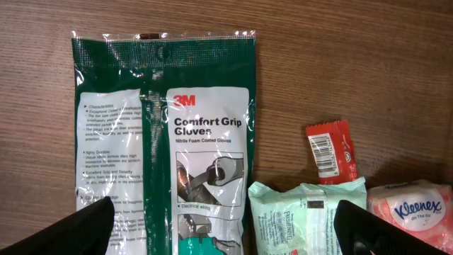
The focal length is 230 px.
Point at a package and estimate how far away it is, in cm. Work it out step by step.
Location: (329, 137)
Opposite edges: (326, 123), (340, 182)
Apparent span = sqrt((340 - 326)^2 + (182 - 123)^2) = 61 px
Real span ≈ 4.6 cm
Depth = focal length * real span / apparent span = 230 * 4.6 / 61 = 17.3 cm
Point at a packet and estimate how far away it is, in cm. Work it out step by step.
Location: (199, 98)
Opposite edges: (144, 143), (253, 143)
Apparent span = 253 - 144 = 109 px
Real span ≈ 8.4 cm
Depth = focal length * real span / apparent span = 230 * 8.4 / 109 = 17.7 cm
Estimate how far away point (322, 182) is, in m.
0.172
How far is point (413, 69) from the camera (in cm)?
18.6
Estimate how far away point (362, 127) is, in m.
0.184
